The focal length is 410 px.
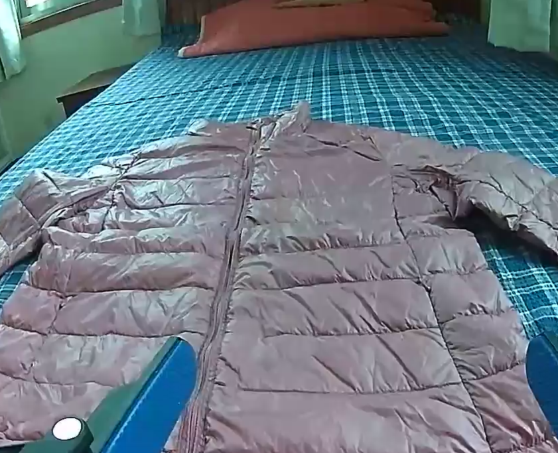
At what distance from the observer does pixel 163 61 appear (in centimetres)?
143.6

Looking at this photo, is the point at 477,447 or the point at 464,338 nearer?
the point at 477,447

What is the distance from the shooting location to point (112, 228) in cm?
43.0

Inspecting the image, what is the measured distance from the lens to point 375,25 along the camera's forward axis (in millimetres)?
1347

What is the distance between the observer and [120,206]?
46.9 cm

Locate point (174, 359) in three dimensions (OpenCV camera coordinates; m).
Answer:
(-0.028, 0.034, 0.101)

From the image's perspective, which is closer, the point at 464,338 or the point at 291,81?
the point at 464,338

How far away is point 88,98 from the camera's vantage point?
1713 mm

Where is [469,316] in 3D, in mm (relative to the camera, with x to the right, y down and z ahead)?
(132, 65, 263)

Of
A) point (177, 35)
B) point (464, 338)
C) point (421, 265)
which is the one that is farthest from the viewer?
point (177, 35)

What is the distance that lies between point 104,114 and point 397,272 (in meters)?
0.901

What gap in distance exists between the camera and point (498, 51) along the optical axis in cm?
112.0

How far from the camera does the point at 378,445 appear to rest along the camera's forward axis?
20.1 cm

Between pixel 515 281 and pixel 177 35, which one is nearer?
pixel 515 281

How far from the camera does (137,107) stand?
3.126ft

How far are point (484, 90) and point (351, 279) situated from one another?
2.153 feet

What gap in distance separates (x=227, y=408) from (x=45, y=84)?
241.9 centimetres

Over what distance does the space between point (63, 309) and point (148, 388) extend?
0.307 m

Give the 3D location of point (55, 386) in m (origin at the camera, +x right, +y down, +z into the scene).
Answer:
(-0.178, 0.119, 0.267)

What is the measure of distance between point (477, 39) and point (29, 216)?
146.8cm

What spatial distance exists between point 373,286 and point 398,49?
1114 mm

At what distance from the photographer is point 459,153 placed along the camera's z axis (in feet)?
1.547

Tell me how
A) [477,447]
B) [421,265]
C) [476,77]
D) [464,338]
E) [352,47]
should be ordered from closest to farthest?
[477,447] < [464,338] < [421,265] < [476,77] < [352,47]
